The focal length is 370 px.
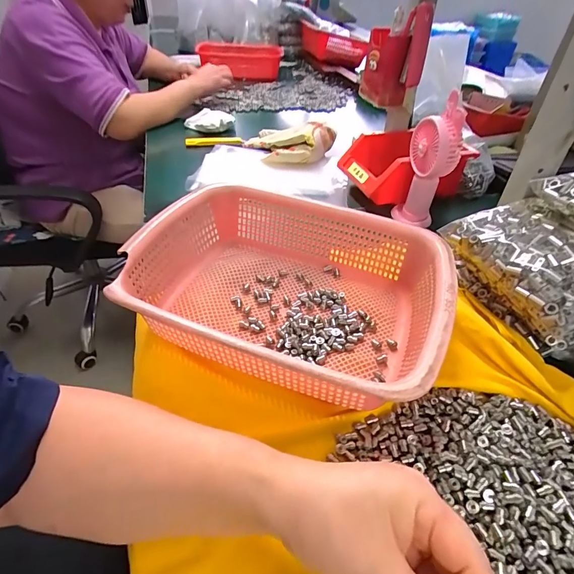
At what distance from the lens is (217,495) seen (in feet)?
0.669

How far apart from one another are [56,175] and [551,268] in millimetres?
1069

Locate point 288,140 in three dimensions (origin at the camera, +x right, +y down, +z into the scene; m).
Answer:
(0.003, -0.260, 0.655)

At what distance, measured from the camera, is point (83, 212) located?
3.076ft

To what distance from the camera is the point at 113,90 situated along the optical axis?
80.4 centimetres

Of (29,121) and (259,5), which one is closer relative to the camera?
(29,121)

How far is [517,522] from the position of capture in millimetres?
246

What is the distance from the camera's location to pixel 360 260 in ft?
1.420

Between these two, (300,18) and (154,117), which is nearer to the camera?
(154,117)

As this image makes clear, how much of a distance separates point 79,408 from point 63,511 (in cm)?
6.0

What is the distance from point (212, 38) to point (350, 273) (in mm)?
1232

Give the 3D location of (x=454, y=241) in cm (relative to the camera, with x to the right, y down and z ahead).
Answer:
(18.9, -5.1, 41.4)

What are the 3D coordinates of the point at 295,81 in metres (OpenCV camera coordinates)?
(0.027, -0.679, 1.214)

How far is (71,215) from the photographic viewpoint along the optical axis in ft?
3.151

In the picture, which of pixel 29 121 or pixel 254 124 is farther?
pixel 254 124

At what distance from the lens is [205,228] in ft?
1.446

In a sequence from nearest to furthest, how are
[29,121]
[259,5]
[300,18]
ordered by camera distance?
1. [29,121]
2. [259,5]
3. [300,18]

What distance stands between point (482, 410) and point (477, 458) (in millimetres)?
51

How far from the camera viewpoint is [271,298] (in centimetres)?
40.9

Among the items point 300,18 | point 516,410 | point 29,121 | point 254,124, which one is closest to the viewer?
point 516,410

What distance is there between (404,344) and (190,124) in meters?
0.714

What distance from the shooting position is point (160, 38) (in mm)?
1899

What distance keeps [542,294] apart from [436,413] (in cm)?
13.7
